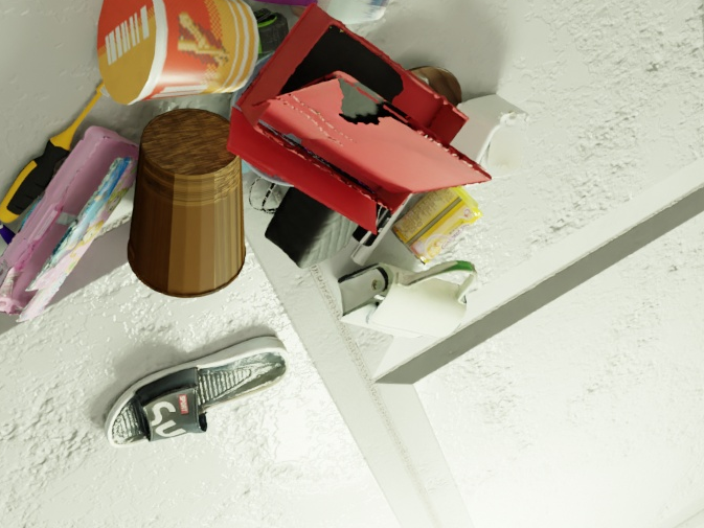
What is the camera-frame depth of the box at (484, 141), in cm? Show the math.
Opposite edges: (492, 94), (492, 179)
Real size across the line of sight ~ 10.2 cm
Apparent size = 179 - 94 = 85 px
Focal length ~ 960 px
Distance from the camera = focal length * real size / apparent size = 960 * 10.2 / 85 = 115.2 cm
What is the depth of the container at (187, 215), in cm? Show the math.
Opposite edges: (187, 108), (186, 297)
Real size across the line of sight ~ 19.9 cm
Apparent size = sqrt((187 - 186)**2 + (297 - 108)**2) = 189 px
Distance from the camera = focal length * real size / apparent size = 960 * 19.9 / 189 = 101.1 cm
